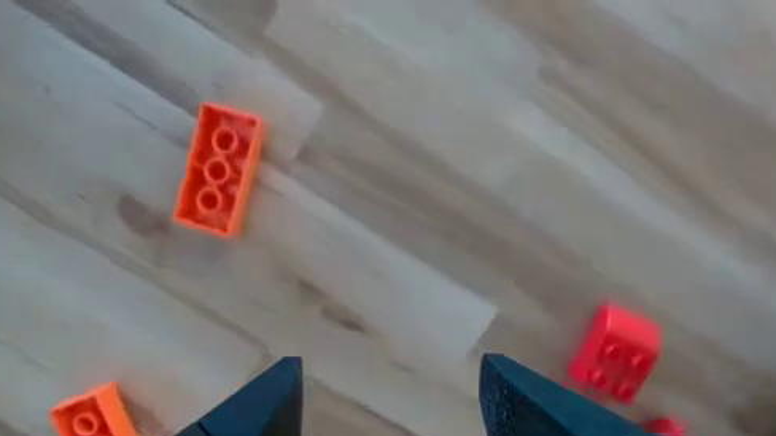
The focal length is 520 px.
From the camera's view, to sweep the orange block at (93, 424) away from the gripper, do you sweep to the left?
Yes

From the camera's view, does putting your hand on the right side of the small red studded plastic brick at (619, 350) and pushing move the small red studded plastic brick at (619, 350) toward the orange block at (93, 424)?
Yes

